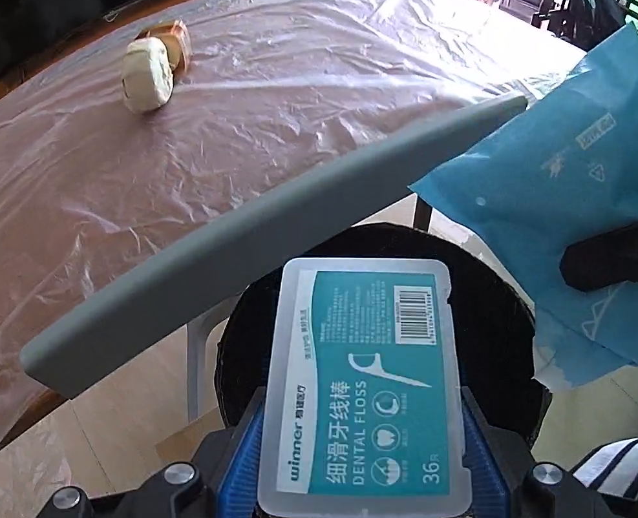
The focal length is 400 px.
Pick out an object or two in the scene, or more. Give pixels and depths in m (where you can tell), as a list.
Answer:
- pouch (564,193): 0.105 m
- clear dental floss box (366,383)
- table (269,96): 0.242 m
- pale round roll (147,83): 0.221 m
- grey chair backrest (262,225): 0.157 m
- black-lined trash bin (501,294): 0.283 m

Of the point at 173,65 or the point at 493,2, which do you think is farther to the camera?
the point at 493,2

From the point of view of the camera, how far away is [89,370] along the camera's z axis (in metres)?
0.145

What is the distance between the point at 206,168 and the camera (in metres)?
0.202

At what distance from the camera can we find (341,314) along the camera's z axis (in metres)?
0.113

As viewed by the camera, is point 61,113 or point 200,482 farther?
point 61,113

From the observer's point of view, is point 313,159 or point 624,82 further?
point 313,159

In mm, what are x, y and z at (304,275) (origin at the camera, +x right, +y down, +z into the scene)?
(-4, 5, 123)

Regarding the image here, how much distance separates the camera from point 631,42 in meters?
0.091

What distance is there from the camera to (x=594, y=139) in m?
0.096

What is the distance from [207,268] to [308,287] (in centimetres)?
5.4

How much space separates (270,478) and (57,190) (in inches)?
8.73

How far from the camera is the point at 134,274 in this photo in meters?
0.142

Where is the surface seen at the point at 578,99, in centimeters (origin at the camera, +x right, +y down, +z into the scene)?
(8.0, -5.4, 10.0)

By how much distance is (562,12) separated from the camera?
1.330 m

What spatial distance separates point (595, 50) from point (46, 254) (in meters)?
0.264

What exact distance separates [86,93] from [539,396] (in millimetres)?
437

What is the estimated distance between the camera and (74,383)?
5.65 inches
